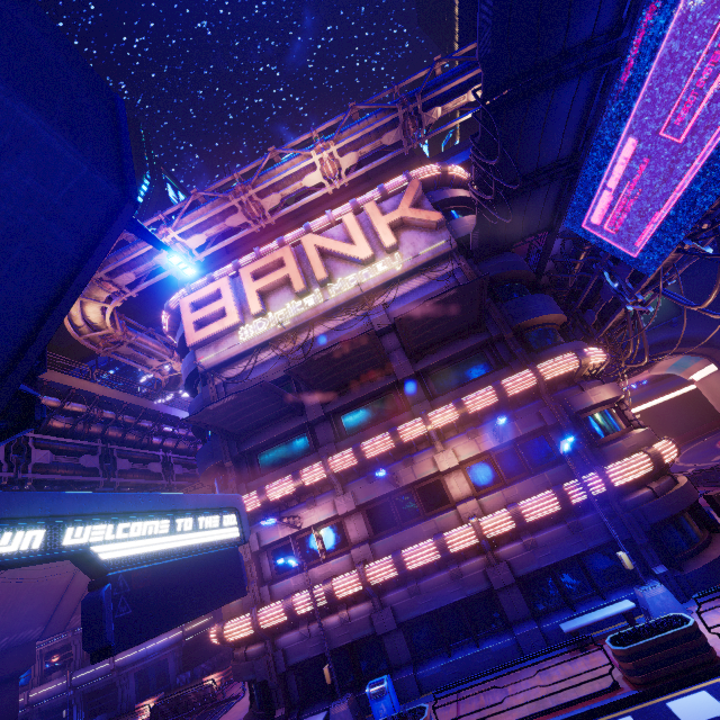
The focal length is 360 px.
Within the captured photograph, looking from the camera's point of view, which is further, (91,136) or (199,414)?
(199,414)

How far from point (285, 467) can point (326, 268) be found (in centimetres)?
1089

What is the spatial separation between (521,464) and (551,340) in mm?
6404

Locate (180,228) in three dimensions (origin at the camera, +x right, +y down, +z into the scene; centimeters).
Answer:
(-999, -730, 2005)

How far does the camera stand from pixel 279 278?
20.0 meters

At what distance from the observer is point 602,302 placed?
63.9ft

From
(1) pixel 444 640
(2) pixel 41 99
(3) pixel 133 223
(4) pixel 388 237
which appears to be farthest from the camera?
(4) pixel 388 237

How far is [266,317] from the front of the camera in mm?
20078

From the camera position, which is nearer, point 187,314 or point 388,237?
point 388,237

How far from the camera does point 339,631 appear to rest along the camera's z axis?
14875 mm

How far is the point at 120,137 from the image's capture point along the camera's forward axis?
539 cm

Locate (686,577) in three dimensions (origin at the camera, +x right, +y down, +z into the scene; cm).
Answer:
(1153, 768, 1270)

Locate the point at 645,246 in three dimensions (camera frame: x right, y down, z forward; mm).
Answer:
(11419, -4527, 14414)

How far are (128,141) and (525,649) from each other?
18.5 meters

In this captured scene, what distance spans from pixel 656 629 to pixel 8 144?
53.1 feet

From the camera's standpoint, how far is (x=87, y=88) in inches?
204

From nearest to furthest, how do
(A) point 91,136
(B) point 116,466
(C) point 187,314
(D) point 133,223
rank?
(A) point 91,136 → (D) point 133,223 → (C) point 187,314 → (B) point 116,466

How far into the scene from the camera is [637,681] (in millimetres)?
9281

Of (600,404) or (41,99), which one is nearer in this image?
(41,99)

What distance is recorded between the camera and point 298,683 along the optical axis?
15.1m

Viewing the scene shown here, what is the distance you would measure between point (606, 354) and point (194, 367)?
22.1 meters

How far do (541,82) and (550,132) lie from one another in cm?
221

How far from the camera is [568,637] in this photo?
1297 cm
